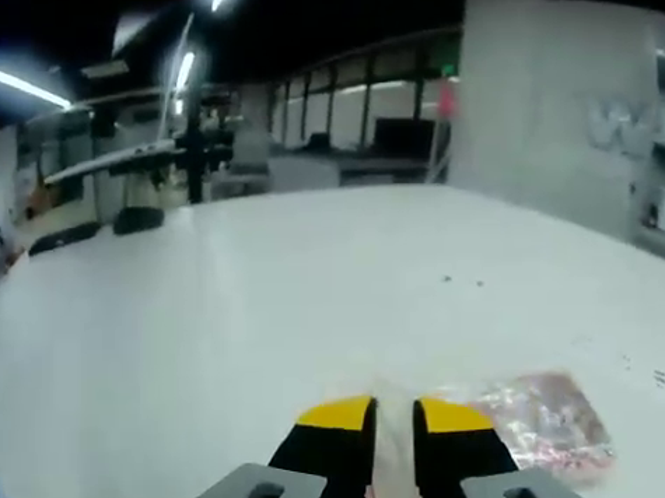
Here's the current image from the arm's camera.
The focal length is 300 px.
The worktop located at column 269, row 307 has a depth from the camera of 235 millimetres.
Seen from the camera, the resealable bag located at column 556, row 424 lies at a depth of 97 millimetres.
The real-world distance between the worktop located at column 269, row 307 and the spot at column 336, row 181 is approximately 2007 millimetres.
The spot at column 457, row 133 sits 3258 millimetres from the camera.
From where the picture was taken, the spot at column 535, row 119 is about 2462 millimetres away.
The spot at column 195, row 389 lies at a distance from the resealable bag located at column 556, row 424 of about 199 millimetres.
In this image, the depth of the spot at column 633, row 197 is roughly 1638 millimetres.
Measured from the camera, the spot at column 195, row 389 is 147 millimetres away.
